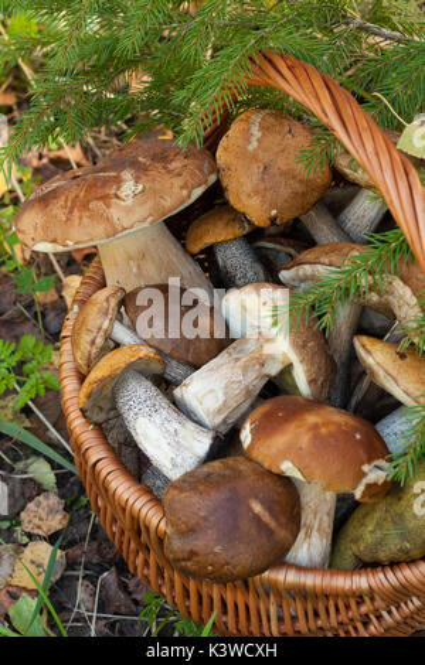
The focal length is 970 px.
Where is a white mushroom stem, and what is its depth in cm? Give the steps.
Position in the image: (160, 426)
Edges: (118, 379), (196, 466)
Size in the image = √((196 − 118)² + (466 − 379)²) = 117 px
True size ≈ 7.3 cm
Depth = focal length × true size ÷ size in the image = 970 × 7.3 ÷ 117 = 60.5 cm
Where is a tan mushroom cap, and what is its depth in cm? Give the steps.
Position in the image: (114, 195)
Edges: (16, 231), (213, 159)
Size in the image = √((213 − 16)² + (231 − 159)²) = 210 px
True size ≈ 13.4 cm
Depth = focal length × true size ÷ size in the image = 970 × 13.4 ÷ 210 = 61.9 cm
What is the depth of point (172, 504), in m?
0.551
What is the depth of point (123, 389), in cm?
62.9
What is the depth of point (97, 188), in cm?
61.6
